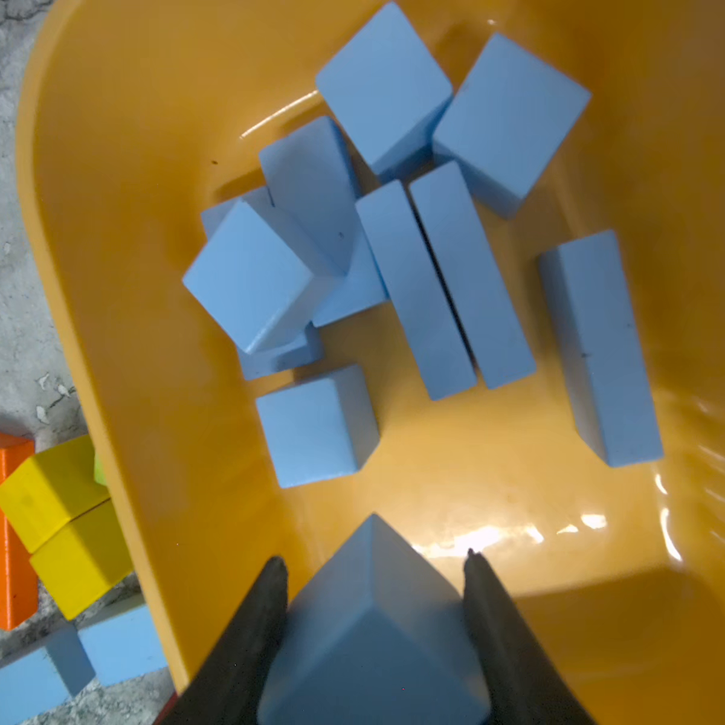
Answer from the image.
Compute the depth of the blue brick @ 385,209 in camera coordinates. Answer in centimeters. 11.9 centimeters.
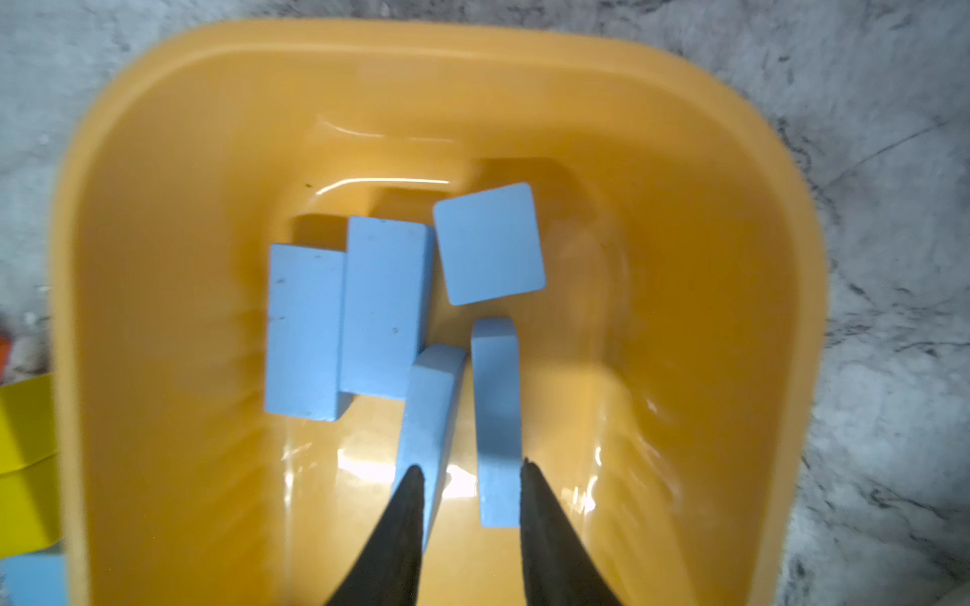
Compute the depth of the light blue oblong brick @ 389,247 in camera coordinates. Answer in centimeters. 11.7 centimeters.
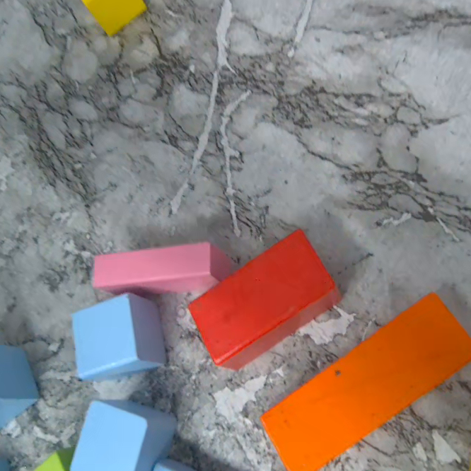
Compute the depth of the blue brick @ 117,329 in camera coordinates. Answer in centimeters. 22.0 centimeters.
